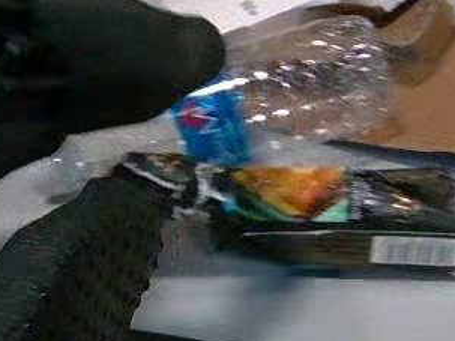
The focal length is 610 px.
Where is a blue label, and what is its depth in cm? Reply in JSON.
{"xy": [210, 122], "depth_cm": 23.3}
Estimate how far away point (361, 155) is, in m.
0.253
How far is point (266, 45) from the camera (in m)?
0.247
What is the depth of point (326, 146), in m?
0.260
